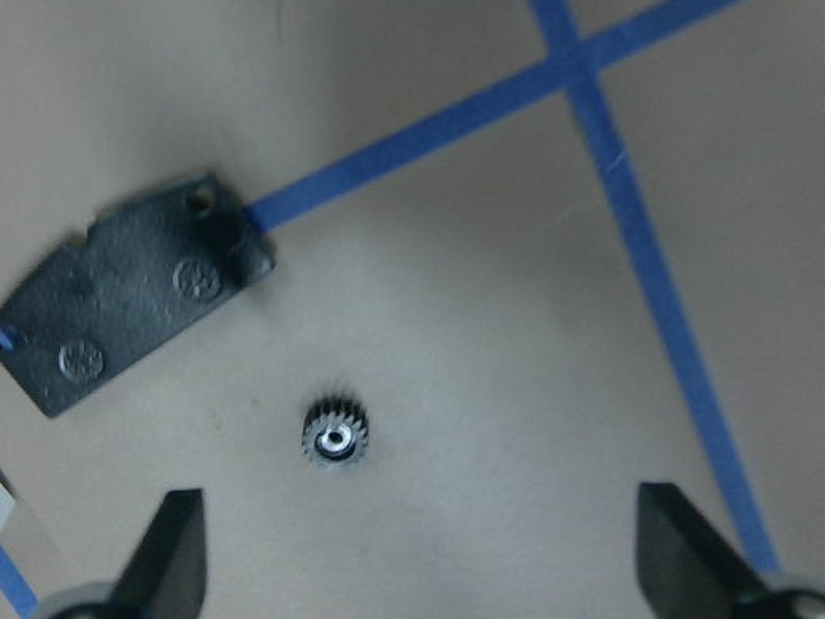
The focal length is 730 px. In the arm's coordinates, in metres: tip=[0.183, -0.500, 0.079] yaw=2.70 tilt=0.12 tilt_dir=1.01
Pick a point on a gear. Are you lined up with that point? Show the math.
Gear: pixel (335, 429)
Where the gripper would land: (400, 355)
Offset right in the picture ≈ -0.022 m
Offset up in the picture ≈ -0.026 m
Picture right, in the arm's axes = (cos(yaw), sin(yaw)) = (cos(2.70), sin(2.70)) = (-0.904, 0.427)
Picture up, in the arm's axes = (-sin(yaw), cos(yaw)) = (-0.427, -0.904)
Move = offset right × picture right + offset up × picture up = -0.022 × (-0.904, 0.427) + (-0.026) × (-0.427, -0.904) = (0.031, 0.014) m
Goal = tip + move = (0.183, -0.500) + (0.031, 0.014) = (0.214, -0.486) m
Distance to move = √(0.031² + 0.014²) = 0.034 m
Lined up (within 0.02 m)? 0.034 ≥ 0.02, so no
